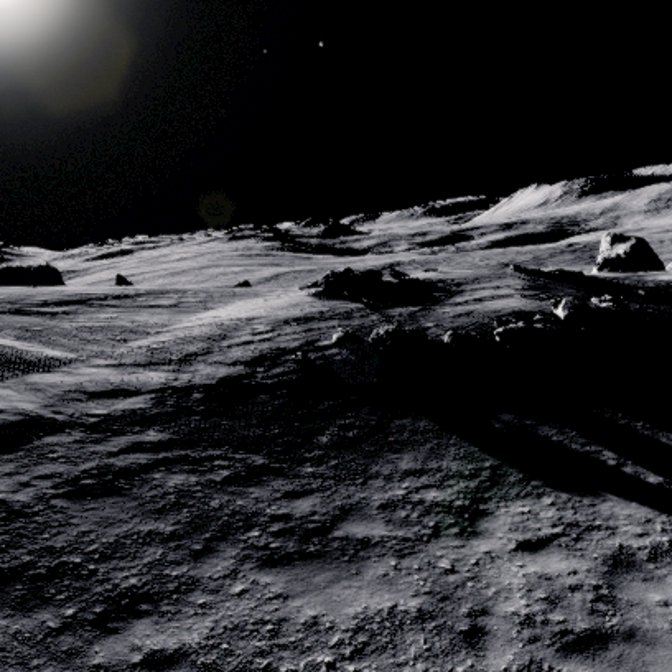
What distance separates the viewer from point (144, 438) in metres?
12.6

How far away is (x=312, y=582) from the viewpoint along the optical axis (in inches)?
326

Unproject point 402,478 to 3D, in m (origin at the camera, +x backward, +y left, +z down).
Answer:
(-11.28, -1.25, 2.82)

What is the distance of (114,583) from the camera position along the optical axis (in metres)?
7.93

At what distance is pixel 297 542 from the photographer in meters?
9.18

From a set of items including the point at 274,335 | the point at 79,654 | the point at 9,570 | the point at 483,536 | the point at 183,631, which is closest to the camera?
the point at 79,654

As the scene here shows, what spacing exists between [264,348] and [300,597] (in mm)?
11127

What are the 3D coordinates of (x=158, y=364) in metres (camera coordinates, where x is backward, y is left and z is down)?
(-17.81, 6.18, 0.98)

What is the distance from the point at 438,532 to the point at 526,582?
1.54 meters

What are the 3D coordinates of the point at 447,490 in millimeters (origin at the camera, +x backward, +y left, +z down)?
(-10909, -2050, 2913)

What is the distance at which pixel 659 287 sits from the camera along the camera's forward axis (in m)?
26.9

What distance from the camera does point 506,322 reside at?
17.2 m

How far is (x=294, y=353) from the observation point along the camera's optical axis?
699 inches

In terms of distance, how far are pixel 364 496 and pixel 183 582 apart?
12.5 feet

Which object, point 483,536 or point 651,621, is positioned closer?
point 651,621

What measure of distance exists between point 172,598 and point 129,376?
1000 cm

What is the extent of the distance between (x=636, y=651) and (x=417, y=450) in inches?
214

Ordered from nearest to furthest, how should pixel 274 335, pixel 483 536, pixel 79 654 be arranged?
pixel 79 654 < pixel 483 536 < pixel 274 335

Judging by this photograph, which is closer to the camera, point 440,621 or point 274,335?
point 440,621

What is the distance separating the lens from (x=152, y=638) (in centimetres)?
714

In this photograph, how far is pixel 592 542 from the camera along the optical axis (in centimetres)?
932

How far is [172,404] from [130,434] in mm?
1734

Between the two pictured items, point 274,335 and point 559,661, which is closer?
point 559,661
